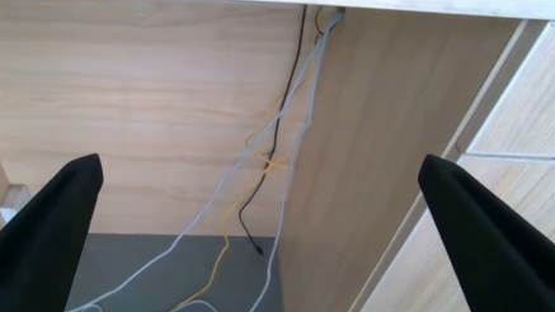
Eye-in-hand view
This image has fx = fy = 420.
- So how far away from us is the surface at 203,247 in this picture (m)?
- 1.232m
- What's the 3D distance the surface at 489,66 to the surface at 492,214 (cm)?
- 29.5cm
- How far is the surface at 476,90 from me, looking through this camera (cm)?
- 38.6cm
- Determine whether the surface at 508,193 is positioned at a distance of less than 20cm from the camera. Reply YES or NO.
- NO
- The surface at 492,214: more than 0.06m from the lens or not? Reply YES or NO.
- YES
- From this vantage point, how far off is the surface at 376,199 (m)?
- 0.584m
